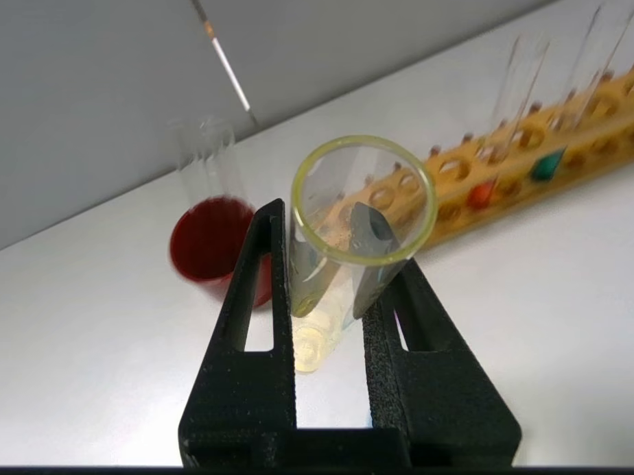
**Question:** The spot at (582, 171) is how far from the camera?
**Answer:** 16.0 in.

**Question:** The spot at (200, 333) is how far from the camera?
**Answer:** 16.8 in.

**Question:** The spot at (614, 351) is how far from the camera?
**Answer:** 13.9 in.

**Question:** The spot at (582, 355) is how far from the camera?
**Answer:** 14.0 in.

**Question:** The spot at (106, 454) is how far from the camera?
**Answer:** 15.5 in.

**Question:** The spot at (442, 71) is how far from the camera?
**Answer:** 19.8 in.

